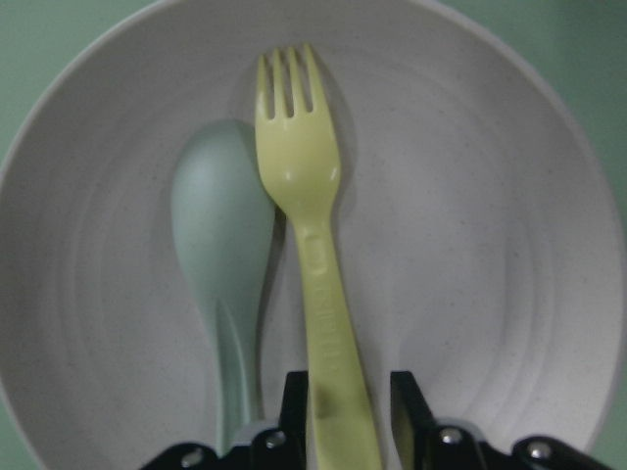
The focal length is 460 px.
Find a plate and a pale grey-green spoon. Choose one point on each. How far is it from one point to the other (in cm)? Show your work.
Plate: pixel (480, 216), depth ≈ 15.1 cm
Pale grey-green spoon: pixel (223, 225), depth ≈ 14.2 cm
Gap in the image plane ≈ 8.4 cm
Depth gap = 15.1 − 14.2 = 0.9 cm
Total distance = √(gap in the image plane² + depth gap²) = √(8.4² + 0.9²) = 8.4 cm
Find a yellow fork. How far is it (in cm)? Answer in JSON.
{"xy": [306, 187], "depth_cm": 14.5}
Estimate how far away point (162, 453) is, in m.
0.11
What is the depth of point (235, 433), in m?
0.16
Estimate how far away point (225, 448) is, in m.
0.16
